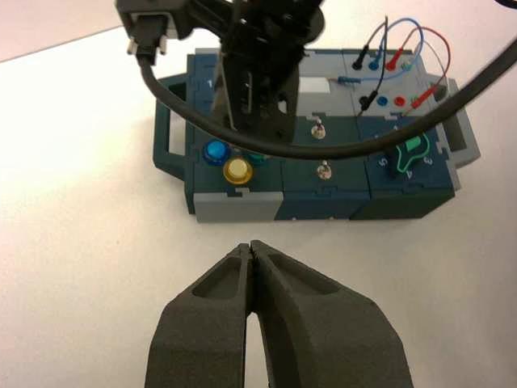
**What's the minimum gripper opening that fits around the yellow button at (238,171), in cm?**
3.2 centimeters.

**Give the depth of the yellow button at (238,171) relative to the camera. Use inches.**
15.3 inches.

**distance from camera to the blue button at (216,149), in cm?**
39.7 centimeters.

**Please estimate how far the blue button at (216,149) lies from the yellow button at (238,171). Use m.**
0.036 meters.

